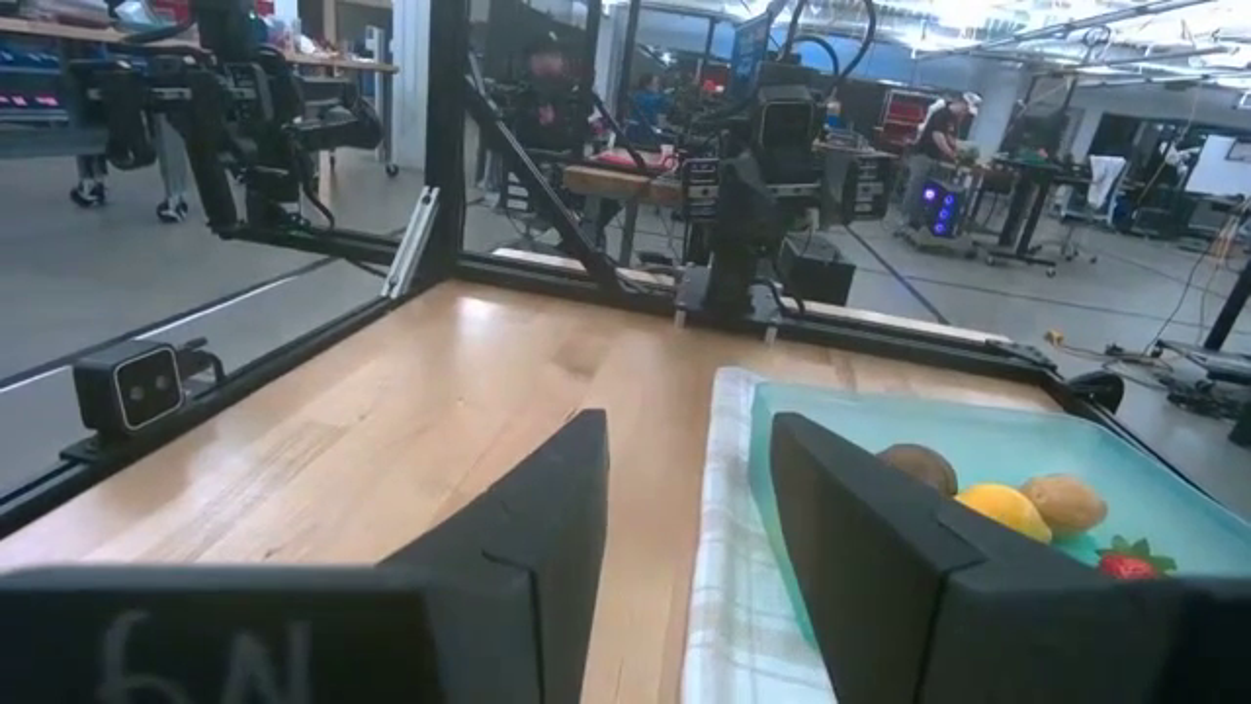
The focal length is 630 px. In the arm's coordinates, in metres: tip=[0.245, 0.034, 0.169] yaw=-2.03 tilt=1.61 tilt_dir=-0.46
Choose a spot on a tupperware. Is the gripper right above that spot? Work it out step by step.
Tupperware: at (984, 439)
Spot straight below the gripper: below the picture
Error right in the picture ≈ 0.268 m
Error up in the picture ≈ 0.310 m
Picture right, in the arm's axes = (cos(yaw), sin(yaw)) = (cos(-2.03), sin(-2.03)) = (-0.443, -0.896)
Picture up, in the arm's axes = (-sin(yaw), cos(yaw)) = (0.896, -0.443)
Move = error right × picture right + error up × picture up = 0.268 × (-0.443, -0.896) + 0.310 × (0.896, -0.443) = (0.159, -0.377) m
Goal = tip + move = (0.245, 0.034) + (0.159, -0.377) = (0.404, -0.343) m
Distance to move = √(0.159² + (-0.377)²) = 0.409 m
Lined up (within 0.02 m)? 0.409 ≥ 0.02, so no
